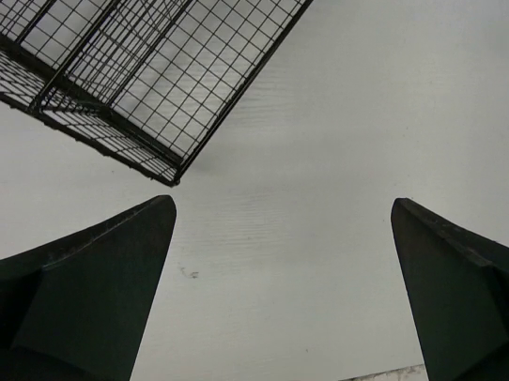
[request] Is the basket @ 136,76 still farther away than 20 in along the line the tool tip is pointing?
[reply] No
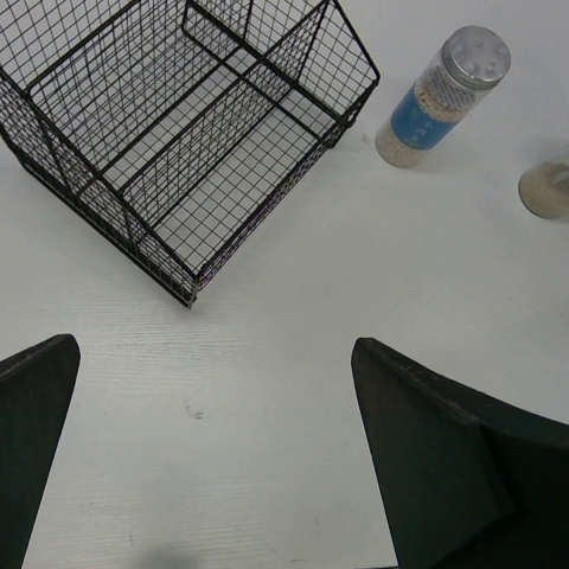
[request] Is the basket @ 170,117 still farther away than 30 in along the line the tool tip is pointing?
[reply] No
